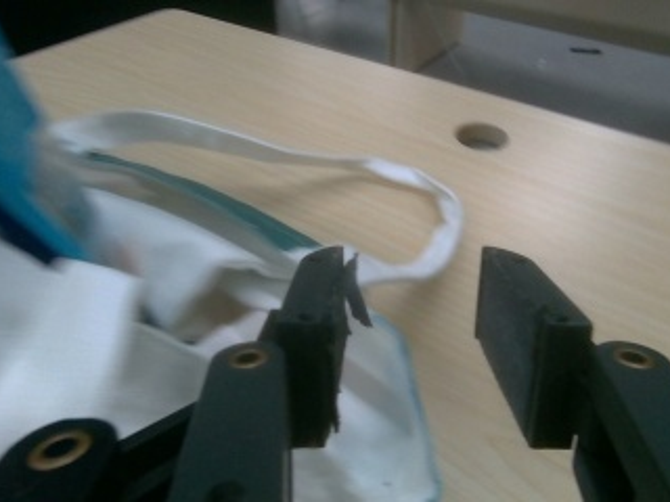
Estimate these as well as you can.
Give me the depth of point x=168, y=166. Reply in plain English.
16.5 inches or so.

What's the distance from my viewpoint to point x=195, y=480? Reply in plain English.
Approximately 1.9 inches.

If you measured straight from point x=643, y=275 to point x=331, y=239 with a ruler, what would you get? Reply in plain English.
It's about 8.5 inches.

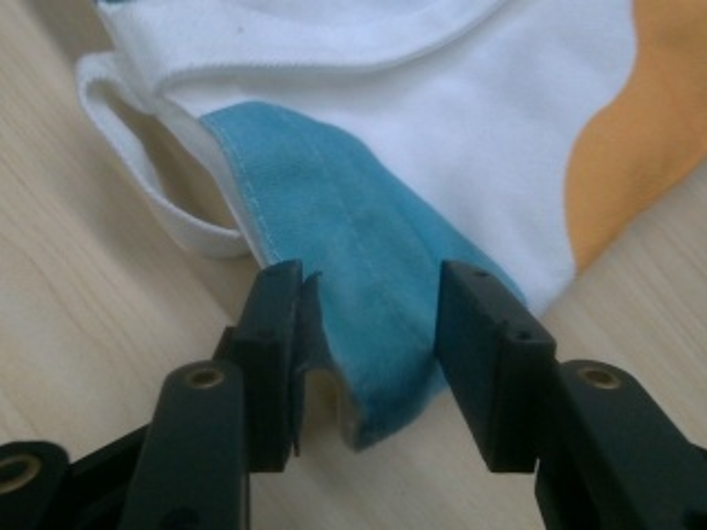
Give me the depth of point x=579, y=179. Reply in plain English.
7.4 inches or so.

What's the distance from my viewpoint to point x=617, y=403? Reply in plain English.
Approximately 2.5 inches.

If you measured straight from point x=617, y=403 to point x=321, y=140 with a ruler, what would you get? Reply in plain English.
It's about 3.9 inches.

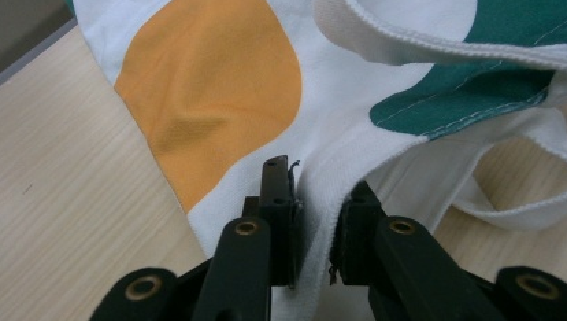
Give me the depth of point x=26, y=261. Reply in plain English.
7.2 inches or so.

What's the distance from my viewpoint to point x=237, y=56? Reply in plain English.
Approximately 7.8 inches.

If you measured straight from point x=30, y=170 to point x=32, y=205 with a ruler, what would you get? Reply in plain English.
It's about 1.3 inches.

